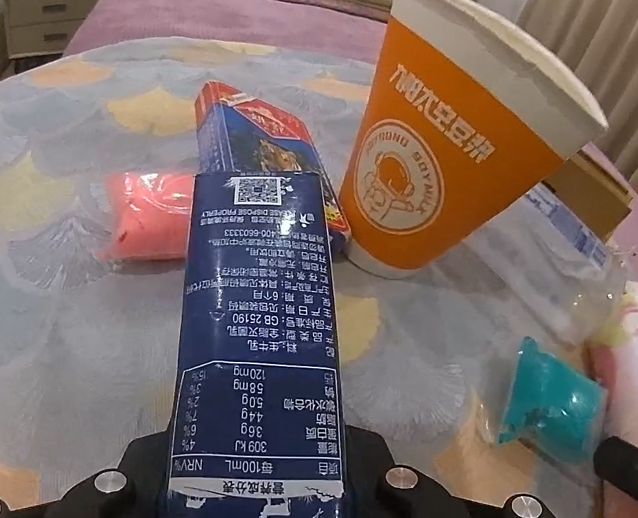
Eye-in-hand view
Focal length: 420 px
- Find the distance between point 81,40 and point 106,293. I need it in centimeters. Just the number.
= 88.8
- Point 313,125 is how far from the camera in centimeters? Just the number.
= 25.5
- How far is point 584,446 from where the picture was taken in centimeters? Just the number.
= 14.2
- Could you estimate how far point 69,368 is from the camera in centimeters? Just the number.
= 12.0
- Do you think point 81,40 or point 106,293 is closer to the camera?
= point 106,293
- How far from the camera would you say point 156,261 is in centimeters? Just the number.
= 15.9
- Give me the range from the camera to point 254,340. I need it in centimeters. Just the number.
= 8.7
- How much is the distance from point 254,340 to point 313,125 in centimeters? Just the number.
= 19.6
